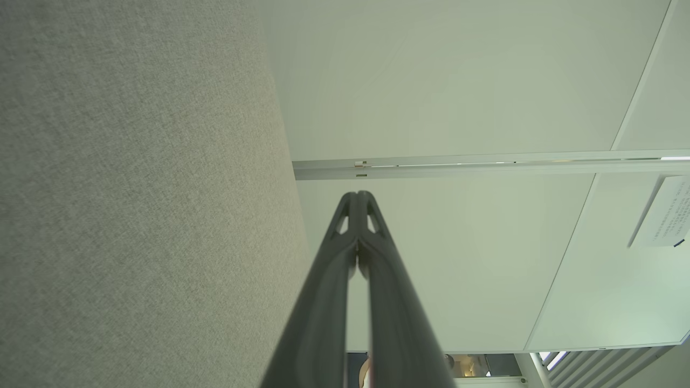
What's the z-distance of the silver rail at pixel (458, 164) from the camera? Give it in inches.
The depth is 31.3 inches.
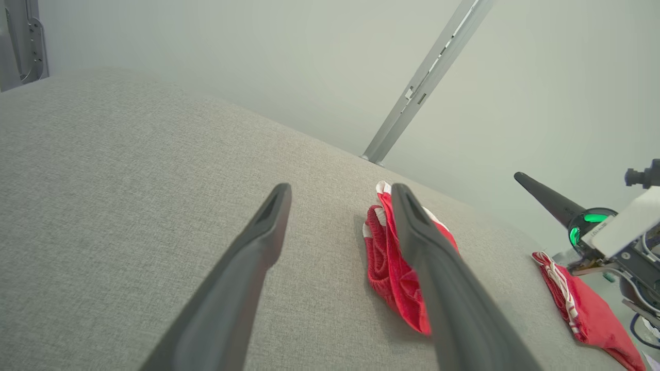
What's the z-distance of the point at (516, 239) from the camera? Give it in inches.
The depth is 22.5 inches.
